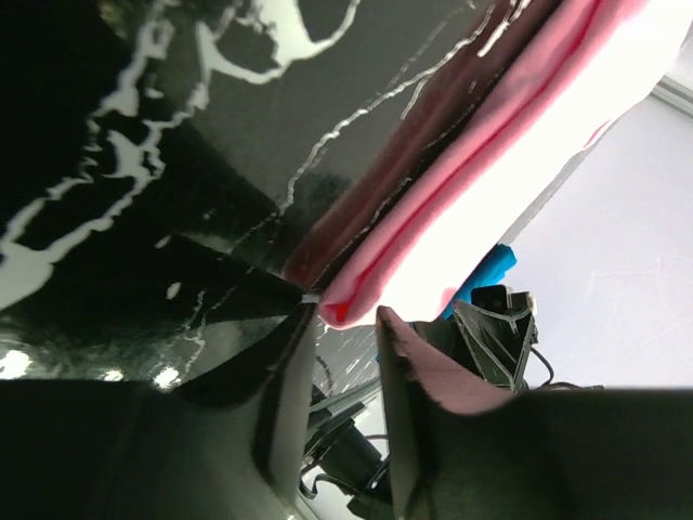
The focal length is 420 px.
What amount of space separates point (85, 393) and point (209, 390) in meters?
0.044

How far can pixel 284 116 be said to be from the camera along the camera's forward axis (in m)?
0.075

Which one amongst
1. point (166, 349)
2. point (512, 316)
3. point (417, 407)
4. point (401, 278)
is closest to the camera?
point (417, 407)

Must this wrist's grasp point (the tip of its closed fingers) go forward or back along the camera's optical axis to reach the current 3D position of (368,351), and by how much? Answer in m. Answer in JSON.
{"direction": "forward", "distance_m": 0.189}

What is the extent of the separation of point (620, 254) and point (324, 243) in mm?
779

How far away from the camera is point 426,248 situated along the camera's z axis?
15.7 cm

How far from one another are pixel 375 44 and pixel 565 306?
0.771 meters

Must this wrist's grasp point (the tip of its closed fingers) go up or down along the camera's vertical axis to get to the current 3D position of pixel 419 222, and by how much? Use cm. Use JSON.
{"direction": "up", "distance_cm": 3.3}

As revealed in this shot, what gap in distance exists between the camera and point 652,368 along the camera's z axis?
0.696 metres

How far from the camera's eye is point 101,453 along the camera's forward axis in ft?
0.103

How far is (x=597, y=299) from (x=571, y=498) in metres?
0.820

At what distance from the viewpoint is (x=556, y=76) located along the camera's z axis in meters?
0.137

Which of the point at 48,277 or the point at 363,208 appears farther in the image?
the point at 363,208

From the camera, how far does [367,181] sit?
120 mm

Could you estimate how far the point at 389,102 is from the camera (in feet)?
0.325

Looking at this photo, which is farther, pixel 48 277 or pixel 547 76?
pixel 547 76

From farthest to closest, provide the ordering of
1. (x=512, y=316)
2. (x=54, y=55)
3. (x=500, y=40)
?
(x=512, y=316) > (x=500, y=40) > (x=54, y=55)

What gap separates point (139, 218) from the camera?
0.215 feet

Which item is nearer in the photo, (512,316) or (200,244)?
(200,244)

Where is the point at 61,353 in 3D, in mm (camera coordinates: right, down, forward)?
(-50, 16, 73)

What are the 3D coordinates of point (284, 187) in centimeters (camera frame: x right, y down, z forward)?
(-1.4, -1.6, 9.0)

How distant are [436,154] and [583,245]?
718 mm

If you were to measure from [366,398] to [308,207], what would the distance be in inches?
20.99

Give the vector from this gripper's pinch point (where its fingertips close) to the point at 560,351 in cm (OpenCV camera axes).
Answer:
(37.3, 13.4, 58.3)

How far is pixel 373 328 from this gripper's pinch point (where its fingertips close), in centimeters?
13.7

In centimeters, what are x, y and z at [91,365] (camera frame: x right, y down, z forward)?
(-5.0, 2.0, 8.1)

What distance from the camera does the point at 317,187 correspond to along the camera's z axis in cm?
10.1
